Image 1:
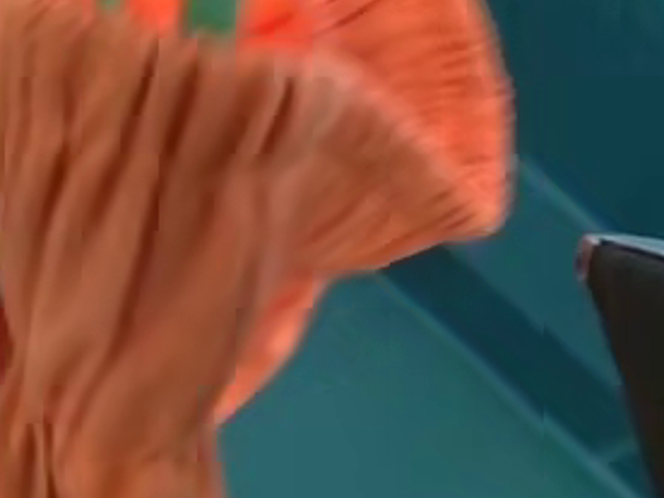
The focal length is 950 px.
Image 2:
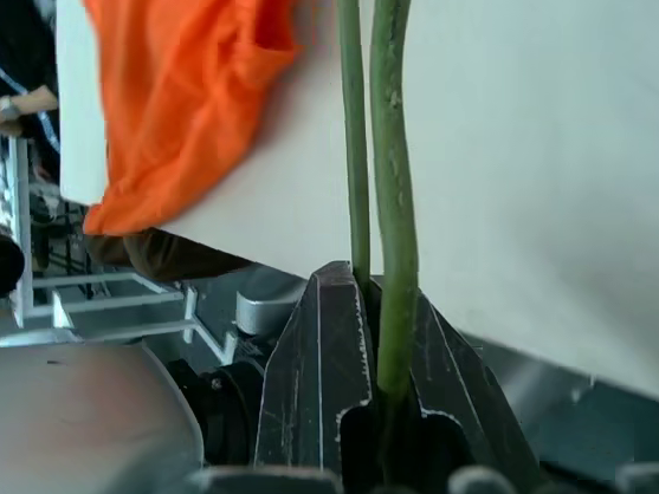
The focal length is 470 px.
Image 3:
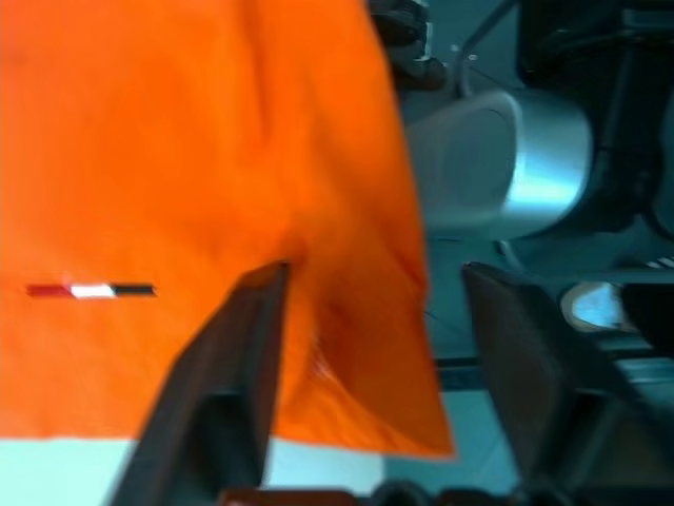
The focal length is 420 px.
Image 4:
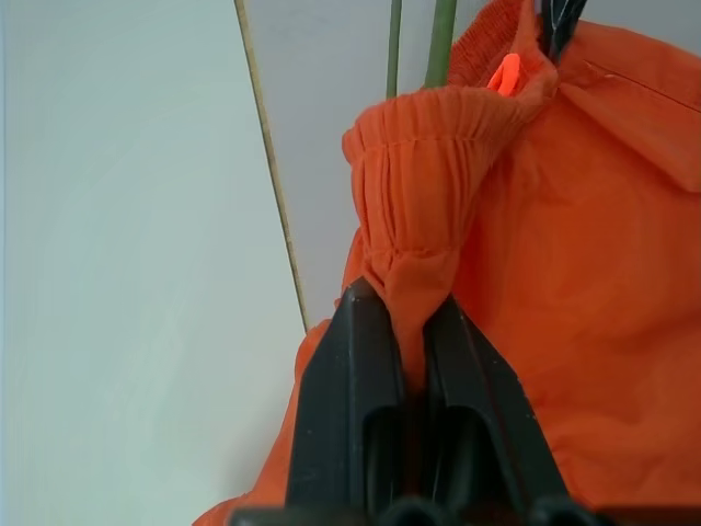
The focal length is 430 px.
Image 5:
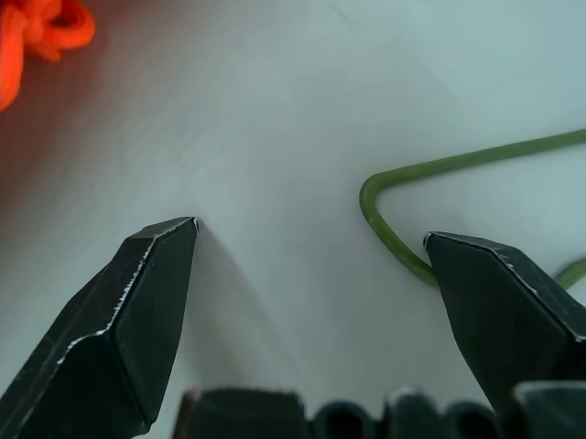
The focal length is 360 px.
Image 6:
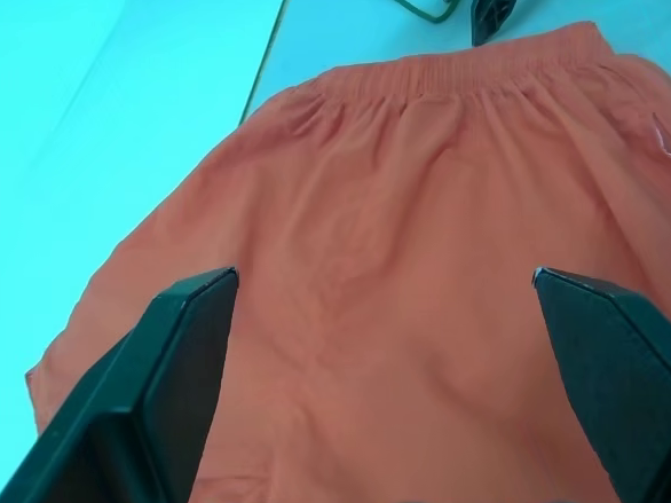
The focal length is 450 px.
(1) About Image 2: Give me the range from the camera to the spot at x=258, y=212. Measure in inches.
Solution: 9.8 inches
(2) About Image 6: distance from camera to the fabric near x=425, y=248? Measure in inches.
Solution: 9.6 inches
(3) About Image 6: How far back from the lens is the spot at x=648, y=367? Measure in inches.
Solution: 2.6 inches
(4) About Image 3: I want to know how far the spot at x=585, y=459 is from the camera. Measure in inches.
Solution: 2.8 inches
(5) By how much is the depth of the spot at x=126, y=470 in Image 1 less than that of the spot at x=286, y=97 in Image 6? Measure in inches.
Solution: 11.0 inches
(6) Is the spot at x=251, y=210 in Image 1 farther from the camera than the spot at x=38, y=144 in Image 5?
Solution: no
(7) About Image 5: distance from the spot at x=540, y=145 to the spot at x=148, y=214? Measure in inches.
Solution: 4.9 inches
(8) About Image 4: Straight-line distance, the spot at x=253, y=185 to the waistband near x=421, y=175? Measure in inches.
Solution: 11.9 inches
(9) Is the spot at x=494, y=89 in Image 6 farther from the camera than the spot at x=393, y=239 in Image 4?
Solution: yes
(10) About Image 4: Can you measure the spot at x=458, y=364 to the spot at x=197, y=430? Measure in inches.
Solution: 12.3 inches
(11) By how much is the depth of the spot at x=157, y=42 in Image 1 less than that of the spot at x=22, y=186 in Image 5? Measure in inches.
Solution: 1.5 inches
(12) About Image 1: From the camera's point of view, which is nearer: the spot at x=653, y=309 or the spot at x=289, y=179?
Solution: the spot at x=289, y=179
